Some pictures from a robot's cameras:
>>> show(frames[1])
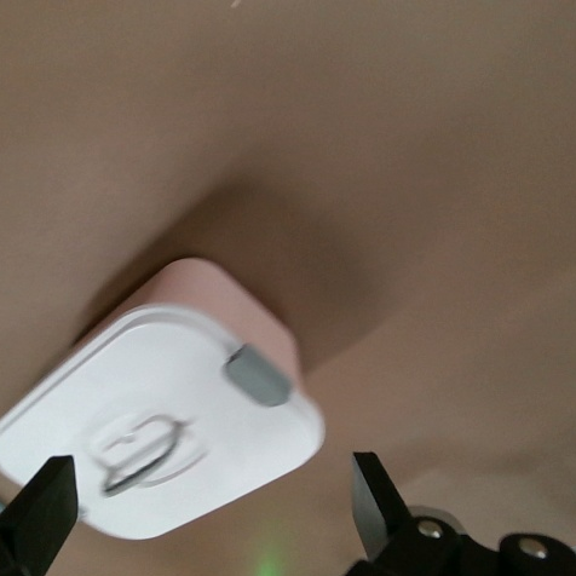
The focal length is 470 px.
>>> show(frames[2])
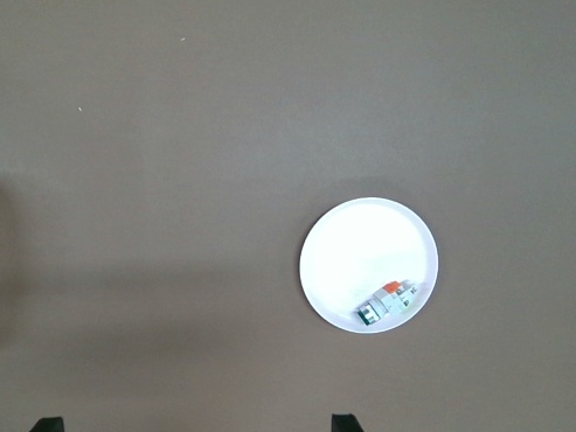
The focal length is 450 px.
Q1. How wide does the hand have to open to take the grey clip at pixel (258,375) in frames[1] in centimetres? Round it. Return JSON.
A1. {"answer_cm": 4}

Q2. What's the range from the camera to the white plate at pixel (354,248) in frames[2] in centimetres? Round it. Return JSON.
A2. {"answer_cm": 62}

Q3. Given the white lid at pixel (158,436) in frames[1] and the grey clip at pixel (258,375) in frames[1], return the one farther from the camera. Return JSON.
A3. {"answer": "white lid"}

